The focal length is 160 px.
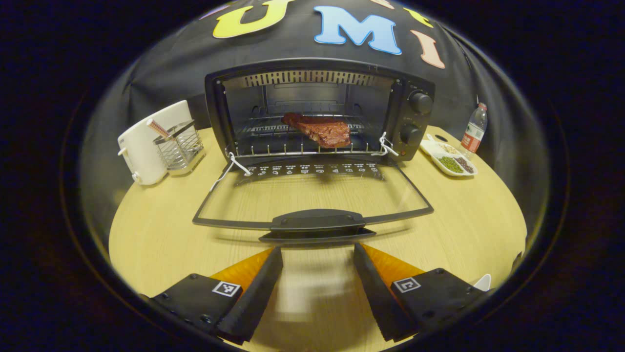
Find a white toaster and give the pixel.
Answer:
(146,142)

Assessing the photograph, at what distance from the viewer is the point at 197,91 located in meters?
0.366

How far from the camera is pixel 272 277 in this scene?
0.103 m

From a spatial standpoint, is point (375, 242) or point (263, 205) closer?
point (375, 242)

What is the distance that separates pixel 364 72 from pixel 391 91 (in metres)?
0.058

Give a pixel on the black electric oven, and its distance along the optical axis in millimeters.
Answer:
(317, 112), 400 millimeters

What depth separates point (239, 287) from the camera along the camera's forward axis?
0.064m

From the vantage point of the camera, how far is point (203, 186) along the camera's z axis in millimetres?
248

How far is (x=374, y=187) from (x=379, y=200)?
3.2 cm

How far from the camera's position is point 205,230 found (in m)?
0.176

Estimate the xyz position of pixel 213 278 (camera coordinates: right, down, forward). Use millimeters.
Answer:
(-66, 74, 67)

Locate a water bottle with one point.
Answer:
(473, 129)

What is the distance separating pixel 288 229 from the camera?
0.139 metres

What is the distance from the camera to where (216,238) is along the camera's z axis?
168mm

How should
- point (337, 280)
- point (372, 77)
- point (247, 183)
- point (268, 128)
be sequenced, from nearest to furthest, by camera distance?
point (337, 280) < point (372, 77) < point (247, 183) < point (268, 128)

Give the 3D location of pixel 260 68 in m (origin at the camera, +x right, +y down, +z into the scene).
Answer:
(-0.066, -0.161, 0.143)

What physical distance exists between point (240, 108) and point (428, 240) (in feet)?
1.322

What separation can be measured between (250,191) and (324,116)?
11.79 inches

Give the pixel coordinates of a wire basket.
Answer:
[183, 146]

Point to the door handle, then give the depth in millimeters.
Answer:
[317, 222], 147 millimeters

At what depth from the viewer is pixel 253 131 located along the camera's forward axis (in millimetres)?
304

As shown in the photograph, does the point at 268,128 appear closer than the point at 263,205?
No
